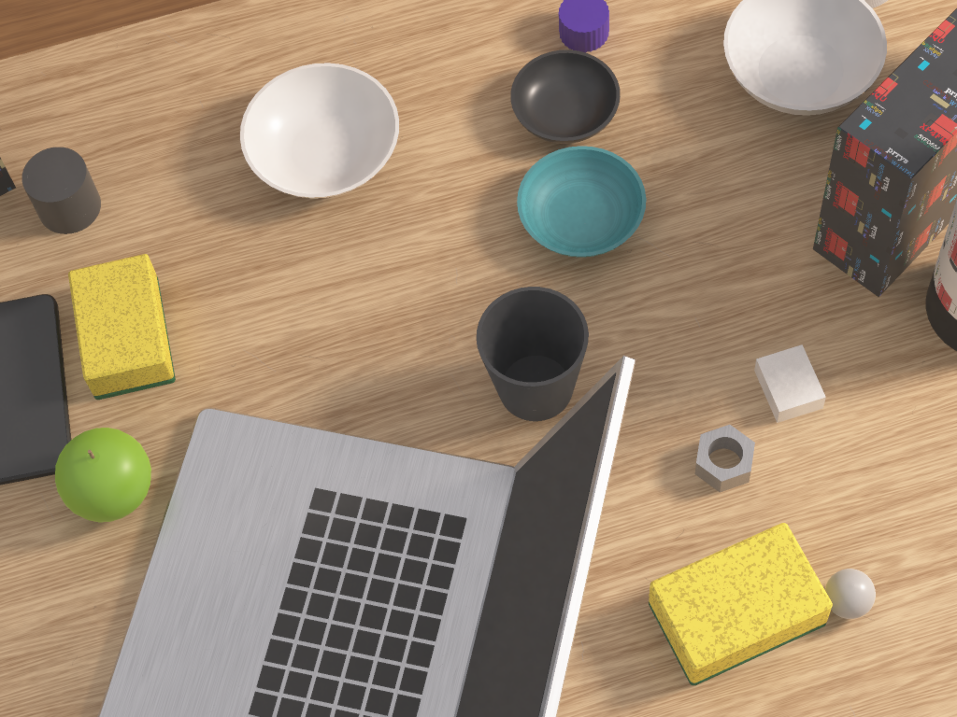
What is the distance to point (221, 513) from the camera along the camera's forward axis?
1336mm

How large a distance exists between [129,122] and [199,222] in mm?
114

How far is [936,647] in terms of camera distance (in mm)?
1275

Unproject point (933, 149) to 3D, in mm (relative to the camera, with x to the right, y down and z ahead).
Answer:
(303, -139, 1258)

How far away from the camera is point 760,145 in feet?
4.798

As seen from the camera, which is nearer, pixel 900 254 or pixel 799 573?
pixel 799 573

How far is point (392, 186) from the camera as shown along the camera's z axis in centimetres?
146.4

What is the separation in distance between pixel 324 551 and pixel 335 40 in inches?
17.57

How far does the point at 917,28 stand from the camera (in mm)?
1503

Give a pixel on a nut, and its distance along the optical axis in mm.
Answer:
[730,442], 1339 mm

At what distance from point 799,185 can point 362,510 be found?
42.1cm

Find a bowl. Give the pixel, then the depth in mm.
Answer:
(581,201), 1444 mm

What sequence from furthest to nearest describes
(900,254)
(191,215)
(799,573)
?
(191,215) → (900,254) → (799,573)

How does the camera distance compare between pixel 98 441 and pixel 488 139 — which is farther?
pixel 488 139

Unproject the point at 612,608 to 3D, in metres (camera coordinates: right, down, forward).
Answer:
(0.092, 0.172, 1.301)

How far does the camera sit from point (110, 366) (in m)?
1.366

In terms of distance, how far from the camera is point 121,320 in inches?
54.41

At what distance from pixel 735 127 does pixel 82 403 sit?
54.2cm

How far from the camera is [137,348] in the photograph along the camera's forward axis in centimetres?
137.1
